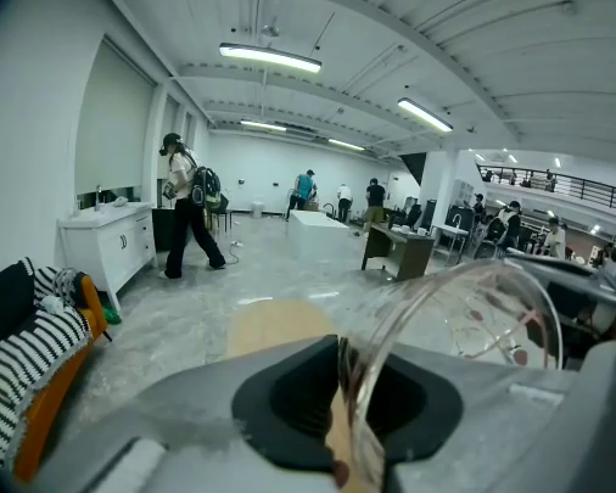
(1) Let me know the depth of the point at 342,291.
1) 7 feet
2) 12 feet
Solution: 1
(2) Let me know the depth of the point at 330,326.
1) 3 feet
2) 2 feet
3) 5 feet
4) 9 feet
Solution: 1
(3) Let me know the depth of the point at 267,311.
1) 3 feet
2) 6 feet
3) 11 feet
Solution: 1
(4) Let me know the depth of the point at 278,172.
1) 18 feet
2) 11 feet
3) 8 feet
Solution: 1
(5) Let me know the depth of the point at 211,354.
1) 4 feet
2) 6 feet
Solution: 1
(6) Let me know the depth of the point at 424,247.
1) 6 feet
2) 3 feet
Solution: 1
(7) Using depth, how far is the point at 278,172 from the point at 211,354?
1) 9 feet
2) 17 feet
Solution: 2
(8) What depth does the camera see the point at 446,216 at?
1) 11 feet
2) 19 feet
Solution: 1
